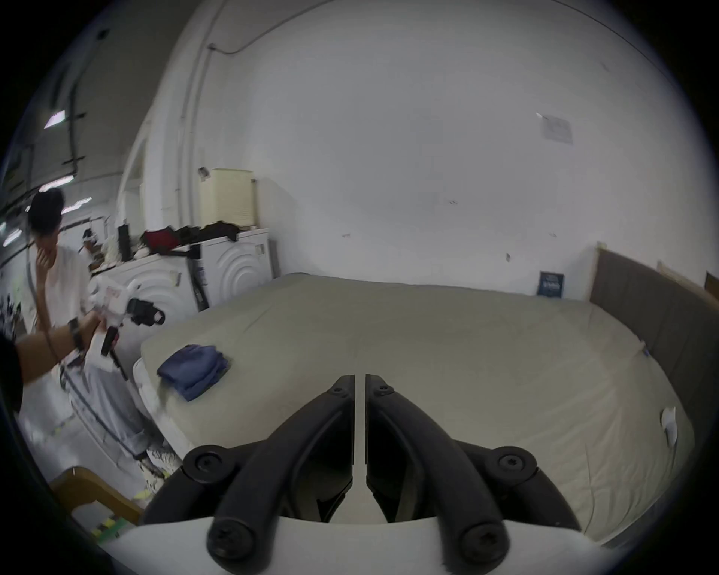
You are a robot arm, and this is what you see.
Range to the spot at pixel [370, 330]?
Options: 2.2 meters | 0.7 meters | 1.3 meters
0.7 meters
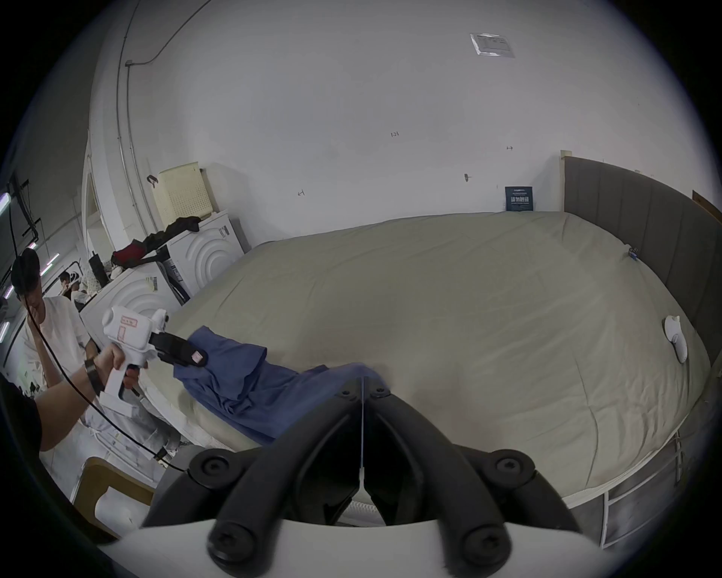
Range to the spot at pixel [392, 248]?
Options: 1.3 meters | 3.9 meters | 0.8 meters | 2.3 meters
0.8 meters
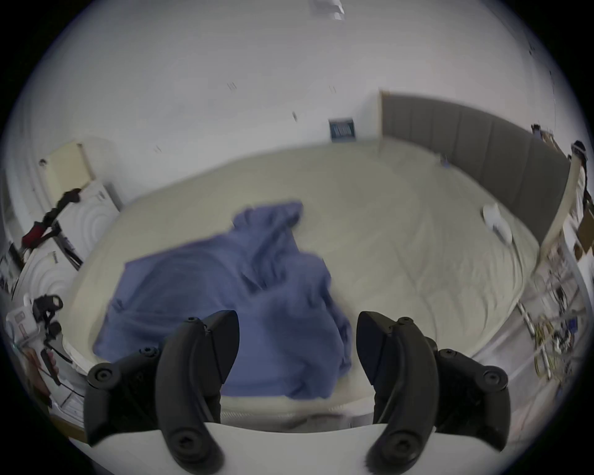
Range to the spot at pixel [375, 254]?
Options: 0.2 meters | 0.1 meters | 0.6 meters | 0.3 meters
0.3 meters
